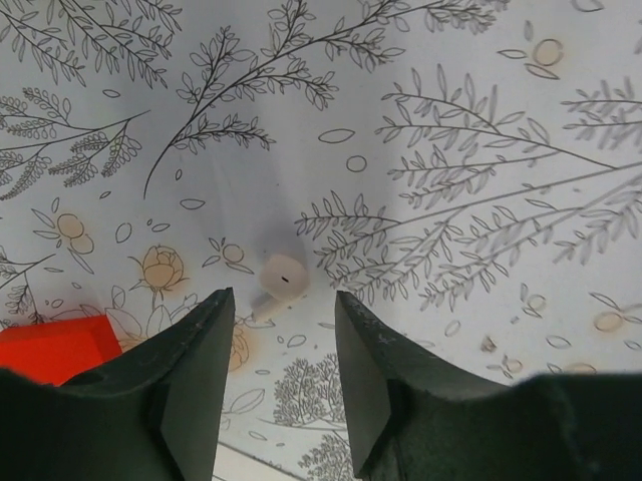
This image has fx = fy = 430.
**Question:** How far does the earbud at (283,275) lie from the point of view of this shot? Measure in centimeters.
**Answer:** around 15.8 centimeters

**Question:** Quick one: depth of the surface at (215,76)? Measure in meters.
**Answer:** around 0.134 meters

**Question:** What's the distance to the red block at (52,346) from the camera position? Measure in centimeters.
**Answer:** around 16.3 centimeters

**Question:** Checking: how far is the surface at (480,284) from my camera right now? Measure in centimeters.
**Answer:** around 15.7 centimeters

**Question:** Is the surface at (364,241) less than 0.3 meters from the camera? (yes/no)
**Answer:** yes

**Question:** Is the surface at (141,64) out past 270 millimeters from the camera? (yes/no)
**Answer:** no

